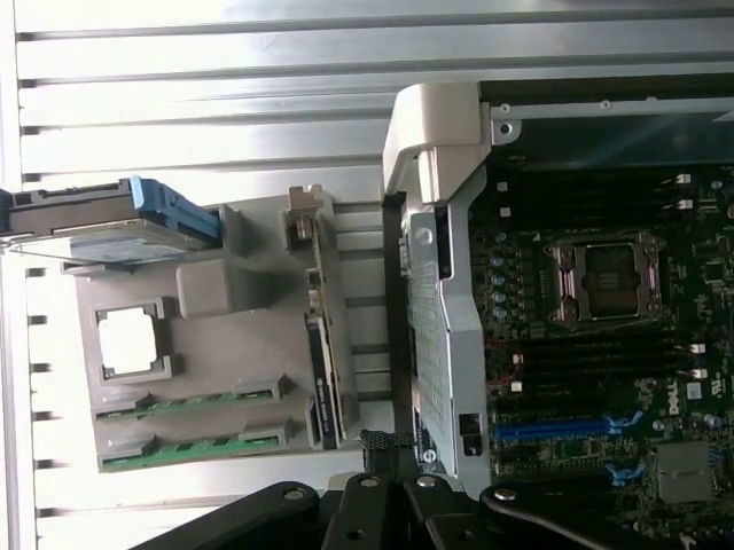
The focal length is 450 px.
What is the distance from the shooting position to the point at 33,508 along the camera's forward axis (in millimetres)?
371

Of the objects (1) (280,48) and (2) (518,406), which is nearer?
(2) (518,406)

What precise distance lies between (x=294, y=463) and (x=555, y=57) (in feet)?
1.368

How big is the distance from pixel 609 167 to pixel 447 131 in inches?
8.63

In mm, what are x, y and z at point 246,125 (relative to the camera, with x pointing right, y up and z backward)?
(-103, 133, -385)

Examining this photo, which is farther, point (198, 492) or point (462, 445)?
point (198, 492)

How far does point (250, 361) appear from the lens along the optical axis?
36.7cm

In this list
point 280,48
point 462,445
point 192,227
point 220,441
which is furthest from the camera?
point 280,48

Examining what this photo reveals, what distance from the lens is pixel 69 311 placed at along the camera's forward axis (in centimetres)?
37.5

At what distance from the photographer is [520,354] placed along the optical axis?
13.63 inches

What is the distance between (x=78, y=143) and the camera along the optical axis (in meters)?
0.381

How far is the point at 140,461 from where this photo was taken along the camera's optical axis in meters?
0.343

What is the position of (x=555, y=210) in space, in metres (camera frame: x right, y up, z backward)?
(0.155, 0.057, -0.367)

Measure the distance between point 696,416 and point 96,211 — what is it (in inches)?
17.95

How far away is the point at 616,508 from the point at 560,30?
41.0 centimetres

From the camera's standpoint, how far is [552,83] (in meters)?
0.217

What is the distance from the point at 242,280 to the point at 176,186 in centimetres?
16.2

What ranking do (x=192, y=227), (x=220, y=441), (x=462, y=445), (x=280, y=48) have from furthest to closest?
(x=280, y=48) → (x=220, y=441) → (x=192, y=227) → (x=462, y=445)

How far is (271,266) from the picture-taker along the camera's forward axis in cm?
37.0

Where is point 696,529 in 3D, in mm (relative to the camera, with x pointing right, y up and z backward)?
(271, -205, -366)

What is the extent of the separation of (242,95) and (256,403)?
25.8 centimetres

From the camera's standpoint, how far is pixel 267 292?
369 mm

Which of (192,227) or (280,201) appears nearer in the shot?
(192,227)
